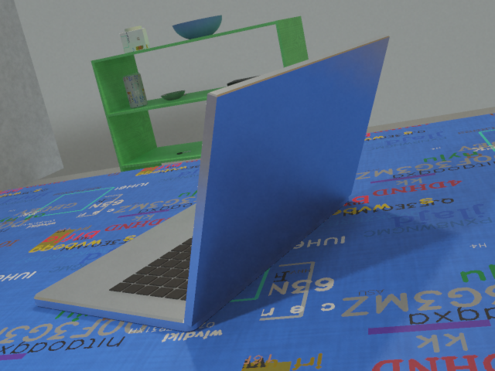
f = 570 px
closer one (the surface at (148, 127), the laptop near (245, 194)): the laptop near (245, 194)
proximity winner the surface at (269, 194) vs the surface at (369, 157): the surface at (269, 194)
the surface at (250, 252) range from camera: 51.8 cm
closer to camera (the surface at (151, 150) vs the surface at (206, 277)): the surface at (206, 277)
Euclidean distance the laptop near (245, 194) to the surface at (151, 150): 194.2 cm
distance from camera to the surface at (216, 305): 49.9 cm
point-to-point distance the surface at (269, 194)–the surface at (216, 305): 10.7 cm
